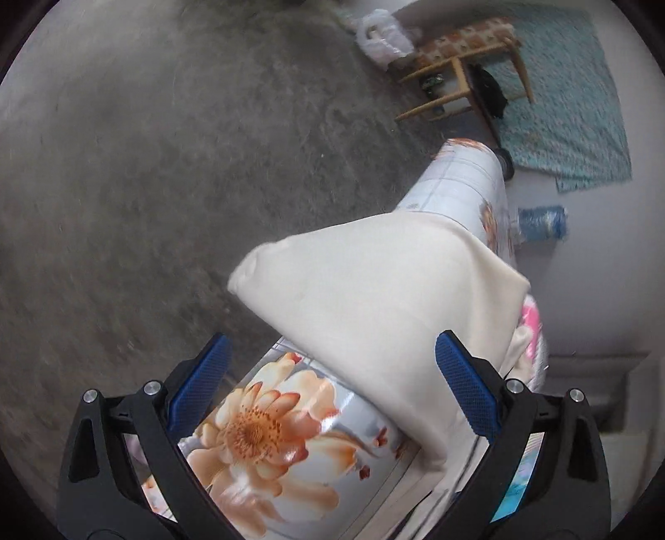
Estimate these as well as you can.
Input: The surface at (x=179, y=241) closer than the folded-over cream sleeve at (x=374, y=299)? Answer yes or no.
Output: no
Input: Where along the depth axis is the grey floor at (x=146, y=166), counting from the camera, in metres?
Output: approx. 0.402 m
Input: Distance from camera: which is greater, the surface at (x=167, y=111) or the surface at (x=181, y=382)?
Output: the surface at (x=167, y=111)
